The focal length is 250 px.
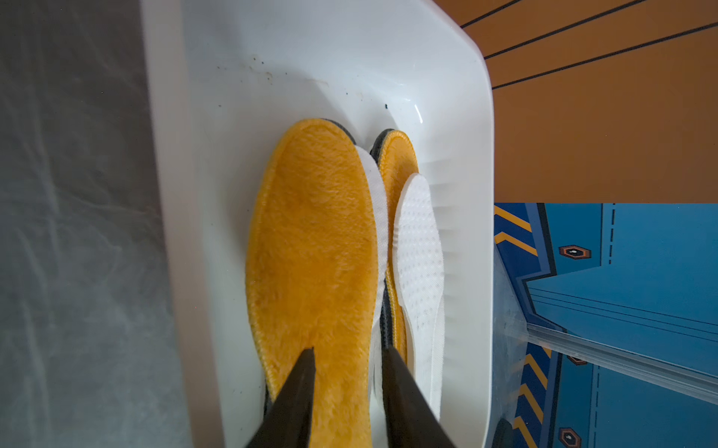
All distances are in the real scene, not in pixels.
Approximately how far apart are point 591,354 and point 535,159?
0.670 metres

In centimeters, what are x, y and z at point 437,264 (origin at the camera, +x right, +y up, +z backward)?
(8.0, -3.8, -23.2)

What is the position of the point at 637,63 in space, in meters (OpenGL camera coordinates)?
(0.253, 0.130, -0.221)

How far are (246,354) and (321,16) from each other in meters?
0.180

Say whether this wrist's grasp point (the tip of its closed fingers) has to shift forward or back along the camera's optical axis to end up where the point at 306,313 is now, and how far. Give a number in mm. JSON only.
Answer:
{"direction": "forward", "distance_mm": 28}

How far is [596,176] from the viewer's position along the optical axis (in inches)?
12.56

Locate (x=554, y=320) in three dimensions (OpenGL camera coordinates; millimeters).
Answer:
(567, -262, -698)

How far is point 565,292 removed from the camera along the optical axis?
0.564 m

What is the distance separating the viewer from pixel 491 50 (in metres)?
0.265

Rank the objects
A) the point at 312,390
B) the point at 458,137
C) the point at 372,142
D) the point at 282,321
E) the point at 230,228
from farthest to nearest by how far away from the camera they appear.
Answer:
the point at 458,137, the point at 372,142, the point at 230,228, the point at 282,321, the point at 312,390

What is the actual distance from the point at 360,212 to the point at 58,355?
0.140 m

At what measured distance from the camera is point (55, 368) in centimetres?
9.6

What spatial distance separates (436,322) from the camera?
0.240 m

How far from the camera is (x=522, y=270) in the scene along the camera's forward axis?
577 millimetres

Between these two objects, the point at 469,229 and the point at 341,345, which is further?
the point at 469,229

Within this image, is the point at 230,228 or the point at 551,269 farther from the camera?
the point at 551,269

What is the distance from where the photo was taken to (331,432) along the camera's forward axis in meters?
0.129

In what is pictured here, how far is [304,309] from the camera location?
0.404 feet

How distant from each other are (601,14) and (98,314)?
386mm

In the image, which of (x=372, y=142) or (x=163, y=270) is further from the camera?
(x=372, y=142)

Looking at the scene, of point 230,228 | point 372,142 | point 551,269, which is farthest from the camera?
point 551,269

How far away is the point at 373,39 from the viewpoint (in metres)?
0.154

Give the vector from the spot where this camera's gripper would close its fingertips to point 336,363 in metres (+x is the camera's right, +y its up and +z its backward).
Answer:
(-0.008, -0.021, -0.037)

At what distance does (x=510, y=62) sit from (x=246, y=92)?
0.274 meters

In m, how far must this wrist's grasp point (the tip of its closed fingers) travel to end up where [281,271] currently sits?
0.049

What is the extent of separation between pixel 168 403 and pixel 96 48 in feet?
0.495

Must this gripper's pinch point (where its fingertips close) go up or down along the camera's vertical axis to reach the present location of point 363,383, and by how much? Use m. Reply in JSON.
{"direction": "down", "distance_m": 0.037}
